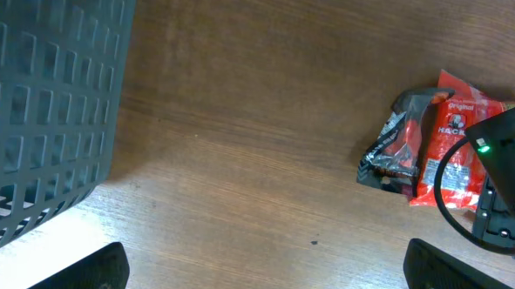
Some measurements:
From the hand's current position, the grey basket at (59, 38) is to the left.
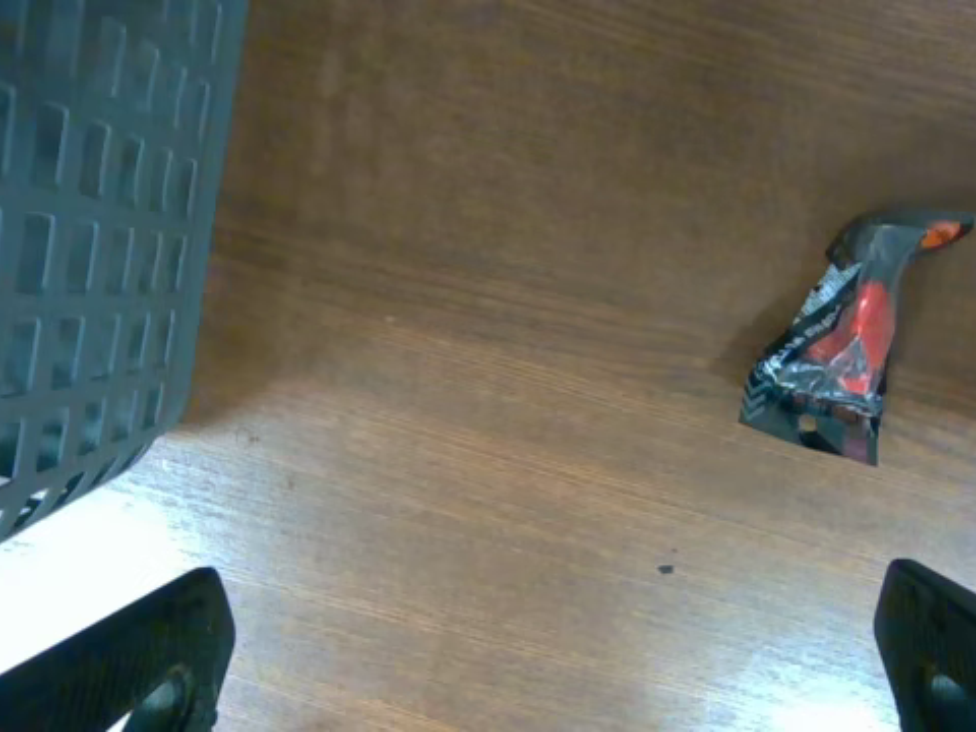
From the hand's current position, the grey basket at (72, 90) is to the left.
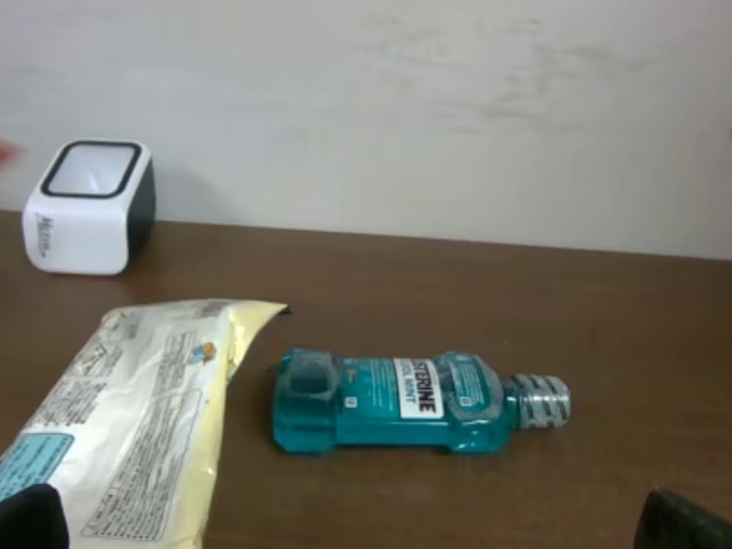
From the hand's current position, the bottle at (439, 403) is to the right.
